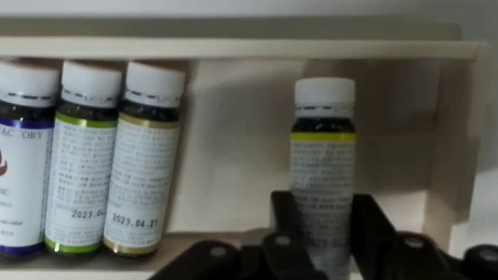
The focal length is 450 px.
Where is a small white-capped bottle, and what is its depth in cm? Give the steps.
Position in the image: (323, 162)
Opposite edges: (289, 184), (353, 187)
Size in the image = √((353 − 289)² + (187 − 184)²) = 64 px
Physical size ≈ 2.3 cm
Distance from the camera = focal length × physical size / size in the image = 450 × 2.3 / 64 = 16.2 cm
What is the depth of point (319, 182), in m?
0.15
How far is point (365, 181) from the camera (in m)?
0.19
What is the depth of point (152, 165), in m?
0.17
